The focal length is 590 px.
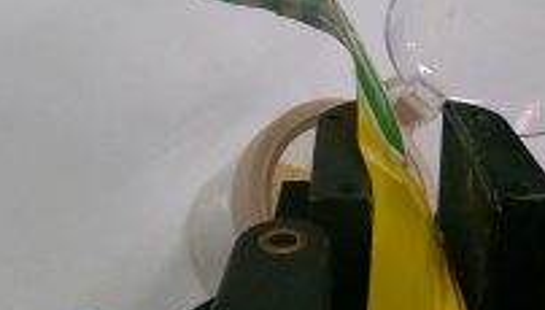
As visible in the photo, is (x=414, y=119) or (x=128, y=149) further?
(x=128, y=149)

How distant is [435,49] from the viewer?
0.680 feet

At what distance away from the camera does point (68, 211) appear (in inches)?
10.55

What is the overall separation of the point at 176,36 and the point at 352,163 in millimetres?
232

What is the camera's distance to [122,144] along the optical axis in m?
0.28

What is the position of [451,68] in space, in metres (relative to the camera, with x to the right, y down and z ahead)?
(0.067, -0.032, 0.210)

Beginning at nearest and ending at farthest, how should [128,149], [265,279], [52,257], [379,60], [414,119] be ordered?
1. [265,279]
2. [414,119]
3. [52,257]
4. [128,149]
5. [379,60]

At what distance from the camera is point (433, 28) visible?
0.20 m

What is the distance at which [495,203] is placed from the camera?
7.5cm

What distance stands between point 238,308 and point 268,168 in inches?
5.62

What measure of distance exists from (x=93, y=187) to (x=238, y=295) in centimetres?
22.1

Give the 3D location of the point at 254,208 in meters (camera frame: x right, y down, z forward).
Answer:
(-0.005, 0.018, 0.203)

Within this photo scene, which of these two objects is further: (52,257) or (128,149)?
(128,149)

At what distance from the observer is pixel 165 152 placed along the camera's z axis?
0.949 feet

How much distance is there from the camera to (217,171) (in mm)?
296

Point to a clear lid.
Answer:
[511, 22]

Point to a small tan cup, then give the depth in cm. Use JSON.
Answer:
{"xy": [268, 173], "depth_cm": 20.6}

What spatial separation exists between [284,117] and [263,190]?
2.9 centimetres

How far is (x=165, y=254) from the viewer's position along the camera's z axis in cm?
27.7
